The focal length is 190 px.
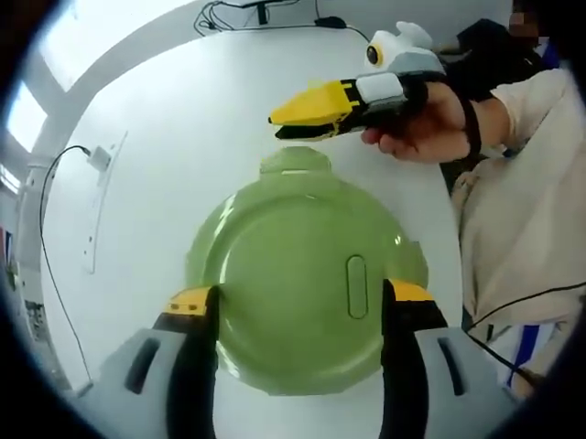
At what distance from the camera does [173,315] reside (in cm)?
7.5

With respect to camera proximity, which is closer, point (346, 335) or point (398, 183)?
point (346, 335)

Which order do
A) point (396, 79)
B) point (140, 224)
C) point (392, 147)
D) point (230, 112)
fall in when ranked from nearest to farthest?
point (396, 79) → point (392, 147) → point (140, 224) → point (230, 112)

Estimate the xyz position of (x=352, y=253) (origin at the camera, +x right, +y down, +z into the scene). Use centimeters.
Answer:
(3.5, 3.0, 12.4)

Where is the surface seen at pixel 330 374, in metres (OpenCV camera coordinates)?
(0.020, 0.110, 0.092)

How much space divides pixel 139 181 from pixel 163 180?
57mm

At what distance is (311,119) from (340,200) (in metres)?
0.060

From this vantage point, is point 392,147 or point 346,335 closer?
point 346,335

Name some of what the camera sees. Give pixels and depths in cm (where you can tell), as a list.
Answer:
- round green container lid (293, 274): 12.0 cm
- white tabletop (174, 155): 23.5 cm
- cord (75, 147)

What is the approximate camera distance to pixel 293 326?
10.9cm

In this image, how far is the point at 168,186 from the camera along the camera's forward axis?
21.9 centimetres

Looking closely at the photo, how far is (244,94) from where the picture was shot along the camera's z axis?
0.270 metres

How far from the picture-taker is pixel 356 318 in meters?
0.110

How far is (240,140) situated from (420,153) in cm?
21.8

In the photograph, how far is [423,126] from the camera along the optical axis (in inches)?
5.76

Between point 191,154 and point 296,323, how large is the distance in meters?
0.246

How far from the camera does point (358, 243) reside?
0.412ft

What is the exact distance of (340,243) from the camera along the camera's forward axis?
0.126m
